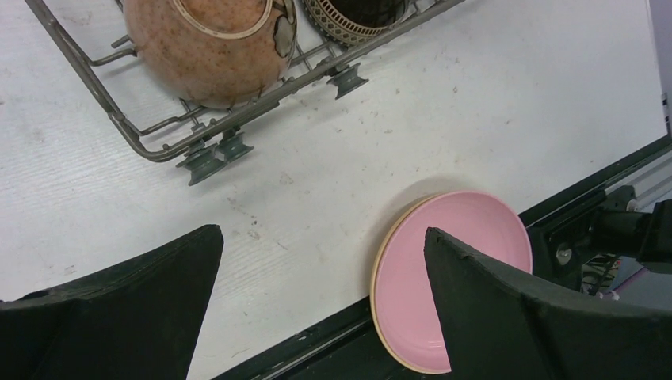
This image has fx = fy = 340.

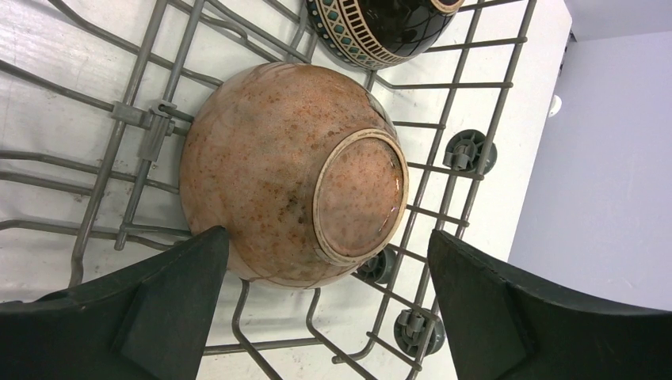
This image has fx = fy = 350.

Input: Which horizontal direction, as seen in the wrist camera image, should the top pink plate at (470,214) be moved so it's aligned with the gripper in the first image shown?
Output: left
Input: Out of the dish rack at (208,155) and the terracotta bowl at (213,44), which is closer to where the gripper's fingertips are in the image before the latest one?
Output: dish rack
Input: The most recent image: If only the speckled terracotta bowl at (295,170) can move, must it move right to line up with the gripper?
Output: yes
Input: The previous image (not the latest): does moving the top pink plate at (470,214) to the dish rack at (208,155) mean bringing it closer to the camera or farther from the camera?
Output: closer
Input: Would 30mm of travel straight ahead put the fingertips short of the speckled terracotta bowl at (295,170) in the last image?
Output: no
